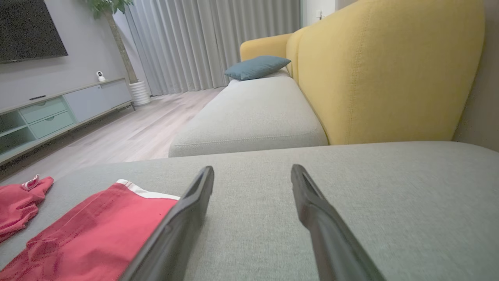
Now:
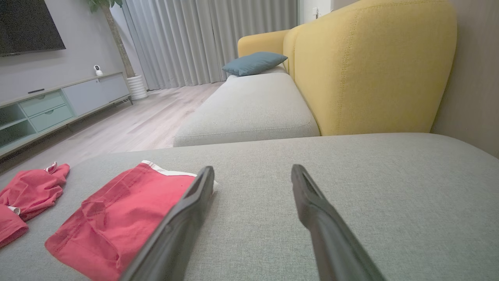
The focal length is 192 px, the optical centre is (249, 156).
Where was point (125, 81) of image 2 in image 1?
[128, 87]
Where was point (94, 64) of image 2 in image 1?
[97, 70]
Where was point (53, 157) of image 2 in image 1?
[52, 164]
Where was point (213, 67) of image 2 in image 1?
[215, 72]
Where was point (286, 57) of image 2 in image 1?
[289, 61]
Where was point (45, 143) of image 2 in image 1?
[46, 150]
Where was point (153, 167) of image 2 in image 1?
[130, 187]
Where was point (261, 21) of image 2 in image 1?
[264, 27]
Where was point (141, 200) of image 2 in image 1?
[105, 235]
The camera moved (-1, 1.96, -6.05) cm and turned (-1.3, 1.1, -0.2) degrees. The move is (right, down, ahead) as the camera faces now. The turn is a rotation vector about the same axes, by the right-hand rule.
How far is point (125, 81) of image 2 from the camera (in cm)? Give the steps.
Same point in image 1: (128, 87)
Lens distortion: small
Corrected for the turn = (128, 87) rotated by (1.3, -1.1, 0.2) degrees = (122, 81)
Disparity in x = 122 - 125 = -3 px, too small to triangulate
Estimated depth ≈ 280.3 cm
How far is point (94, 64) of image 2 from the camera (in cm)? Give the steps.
Same point in image 1: (97, 70)
Lens distortion: small
Corrected for the turn = (97, 70) rotated by (1.3, -1.1, 0.2) degrees = (90, 63)
Disparity in x = 90 - 94 = -4 px, too small to triangulate
Estimated depth ≈ 266.7 cm
